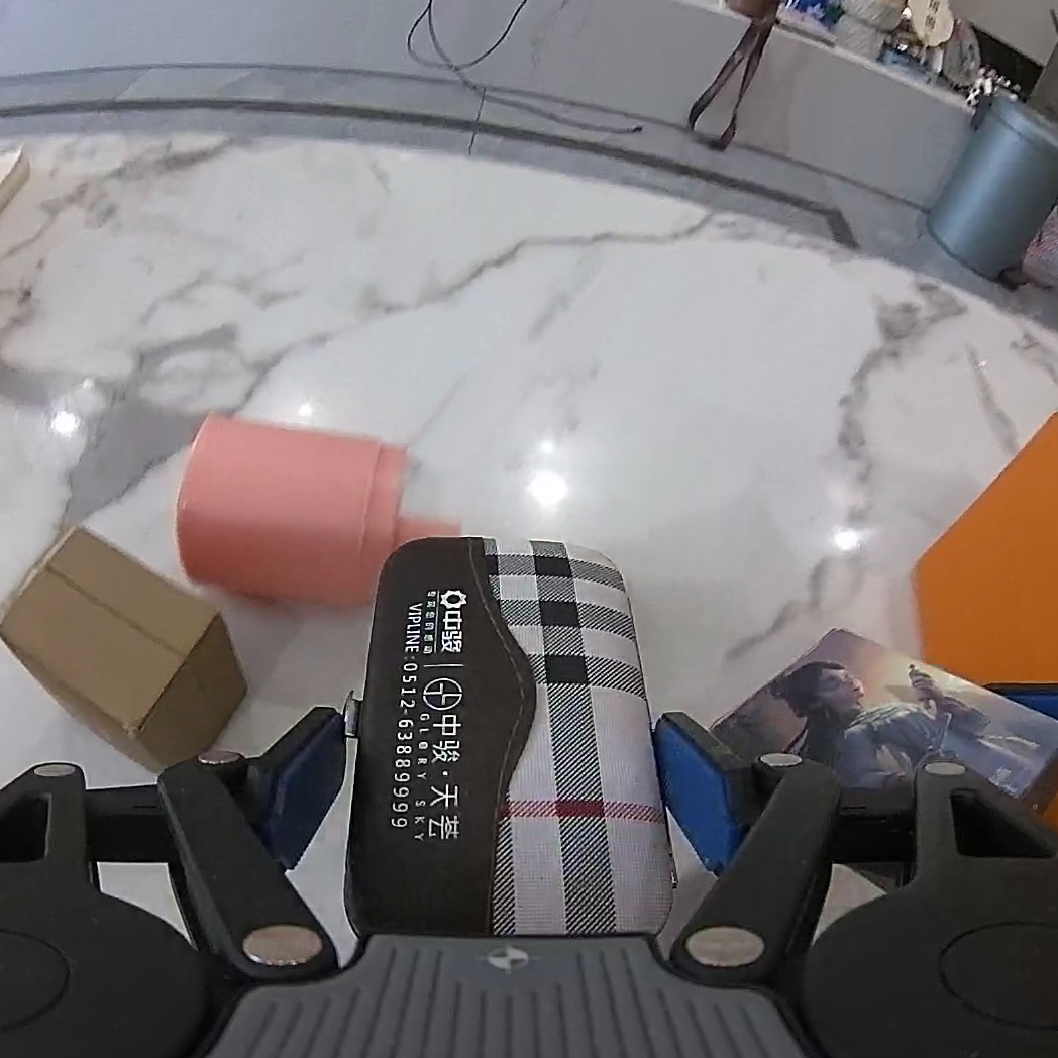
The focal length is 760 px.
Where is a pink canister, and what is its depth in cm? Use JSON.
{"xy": [302, 520], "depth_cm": 22.8}
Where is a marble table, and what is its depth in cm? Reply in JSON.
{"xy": [605, 328], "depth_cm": 37.8}
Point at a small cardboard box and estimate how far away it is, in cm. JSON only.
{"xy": [125, 651], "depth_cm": 18.4}
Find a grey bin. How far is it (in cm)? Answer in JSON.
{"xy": [998, 187], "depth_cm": 124.2}
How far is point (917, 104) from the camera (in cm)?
129.2
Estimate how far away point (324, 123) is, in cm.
122.9
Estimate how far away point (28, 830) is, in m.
0.076
